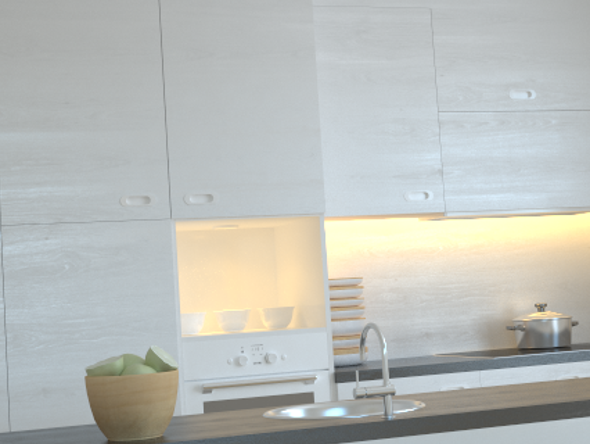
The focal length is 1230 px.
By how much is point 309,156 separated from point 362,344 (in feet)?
5.93

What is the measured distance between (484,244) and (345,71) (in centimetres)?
112

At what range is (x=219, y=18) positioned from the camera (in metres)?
4.57

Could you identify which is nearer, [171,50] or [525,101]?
[171,50]

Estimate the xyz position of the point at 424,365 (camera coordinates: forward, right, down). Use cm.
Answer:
(472, 50, 55)

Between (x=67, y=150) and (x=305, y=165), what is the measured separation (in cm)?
89

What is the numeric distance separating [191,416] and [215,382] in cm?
135

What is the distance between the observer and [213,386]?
14.6 ft

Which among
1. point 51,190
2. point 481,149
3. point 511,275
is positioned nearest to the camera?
point 51,190

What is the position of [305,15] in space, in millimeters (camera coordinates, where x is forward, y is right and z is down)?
(4680, 40, -787)

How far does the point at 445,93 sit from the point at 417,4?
1.26ft

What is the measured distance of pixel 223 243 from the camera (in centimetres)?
511

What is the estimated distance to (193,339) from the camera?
14.6 ft

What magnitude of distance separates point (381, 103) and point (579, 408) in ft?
7.58

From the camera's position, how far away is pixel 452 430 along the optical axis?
9.09 ft

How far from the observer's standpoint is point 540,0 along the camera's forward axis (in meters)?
5.26

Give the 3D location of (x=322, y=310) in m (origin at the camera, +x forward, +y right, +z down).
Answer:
(4.67, 0.10, 0.33)

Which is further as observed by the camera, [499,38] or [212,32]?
[499,38]

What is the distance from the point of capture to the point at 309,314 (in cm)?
480

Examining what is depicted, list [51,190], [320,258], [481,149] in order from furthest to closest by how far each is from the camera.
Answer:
[481,149], [320,258], [51,190]

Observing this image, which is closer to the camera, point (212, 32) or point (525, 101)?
point (212, 32)

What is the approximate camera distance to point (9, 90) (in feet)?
14.1

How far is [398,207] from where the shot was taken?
16.3 feet
